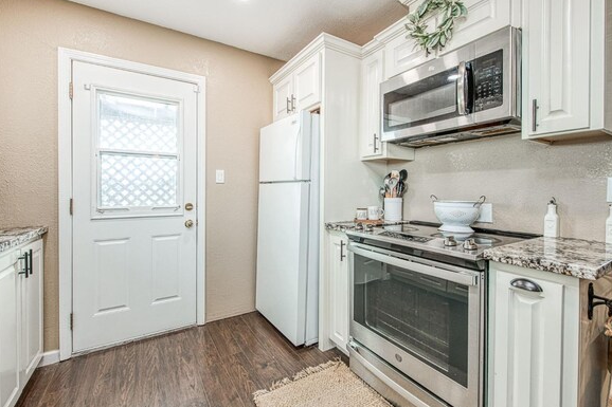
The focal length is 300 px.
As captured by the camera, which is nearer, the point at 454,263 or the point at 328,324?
the point at 454,263

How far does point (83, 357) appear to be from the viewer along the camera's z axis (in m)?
2.02

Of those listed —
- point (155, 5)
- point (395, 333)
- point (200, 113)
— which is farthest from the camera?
point (200, 113)

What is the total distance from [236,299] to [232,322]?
203 millimetres

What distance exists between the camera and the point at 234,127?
2.62m

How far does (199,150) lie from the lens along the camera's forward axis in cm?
244

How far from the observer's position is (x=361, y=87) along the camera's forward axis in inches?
88.0

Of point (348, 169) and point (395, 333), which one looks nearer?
point (395, 333)

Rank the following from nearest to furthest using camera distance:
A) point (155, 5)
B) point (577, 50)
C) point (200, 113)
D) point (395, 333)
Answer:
point (577, 50)
point (395, 333)
point (155, 5)
point (200, 113)

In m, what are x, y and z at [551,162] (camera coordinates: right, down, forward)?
(1.24, -0.21, 1.52)

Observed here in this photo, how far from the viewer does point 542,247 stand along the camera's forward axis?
124cm

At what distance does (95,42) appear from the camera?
6.76 ft

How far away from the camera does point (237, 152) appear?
264cm

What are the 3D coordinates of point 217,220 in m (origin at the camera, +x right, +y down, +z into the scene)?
(-0.77, 0.15, 2.56)

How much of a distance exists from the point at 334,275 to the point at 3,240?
1.80 m

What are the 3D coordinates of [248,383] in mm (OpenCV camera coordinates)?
(-345, 1070, 1771)

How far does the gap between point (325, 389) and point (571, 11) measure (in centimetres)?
215

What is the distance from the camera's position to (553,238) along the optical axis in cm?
147

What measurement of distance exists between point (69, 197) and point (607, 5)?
2.99 m

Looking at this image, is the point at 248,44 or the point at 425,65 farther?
the point at 248,44

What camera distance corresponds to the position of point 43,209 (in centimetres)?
193

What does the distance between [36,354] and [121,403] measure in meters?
0.71

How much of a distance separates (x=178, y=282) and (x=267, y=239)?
0.79 meters
